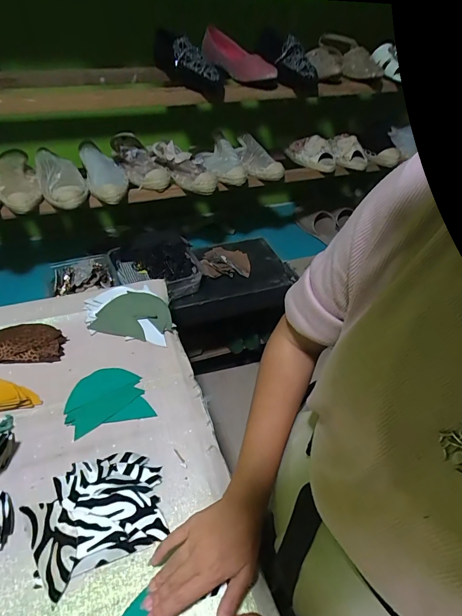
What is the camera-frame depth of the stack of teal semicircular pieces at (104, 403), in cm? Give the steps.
Opposite edges: (64, 414), (144, 390)
Actual span parallel to the image plane ≈ 13.1 cm
Span in pixels = sqrt((144 - 64)^2 + (414 - 390)^2) = 84 px
Focal length ≈ 360 px
Depth = focal length * actual span / span in pixels = 360 * 13.1 / 84 = 56.1 cm
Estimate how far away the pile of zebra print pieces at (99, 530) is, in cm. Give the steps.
Opposite edges: (32, 555), (161, 475)
Actual span parallel to the image plane ≈ 18.4 cm
Span in pixels = sqrt((161 - 32)^2 + (555 - 475)^2) = 152 px
Depth = focal length * actual span / span in pixels = 360 * 18.4 / 152 = 43.6 cm
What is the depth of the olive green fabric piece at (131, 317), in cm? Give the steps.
Opposite edges: (85, 305), (172, 322)
Actual span parallel to the image plane ≈ 16.6 cm
Span in pixels = sqrt((172 - 85)^2 + (322 - 305)^2) = 89 px
Depth = focal length * actual span / span in pixels = 360 * 16.6 / 89 = 67.1 cm
